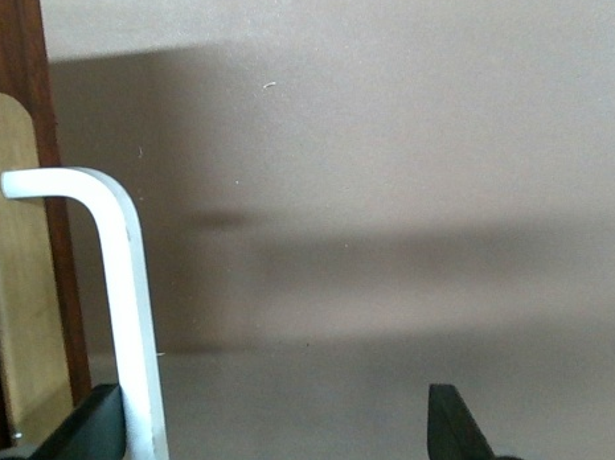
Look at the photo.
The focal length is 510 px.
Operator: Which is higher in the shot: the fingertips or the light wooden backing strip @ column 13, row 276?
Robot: The light wooden backing strip @ column 13, row 276 is higher in the shot.
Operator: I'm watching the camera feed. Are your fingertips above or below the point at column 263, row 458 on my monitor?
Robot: The fingertips appear above the point at column 263, row 458 in the 2D image.
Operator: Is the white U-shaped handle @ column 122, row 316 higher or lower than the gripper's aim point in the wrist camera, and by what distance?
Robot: Approximately 1.3 inches up.
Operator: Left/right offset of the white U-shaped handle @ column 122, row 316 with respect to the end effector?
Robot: For the white U-shaped handle @ column 122, row 316: 1.7 inches to the left.
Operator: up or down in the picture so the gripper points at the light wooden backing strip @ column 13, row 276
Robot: Head up to aim at the light wooden backing strip @ column 13, row 276.
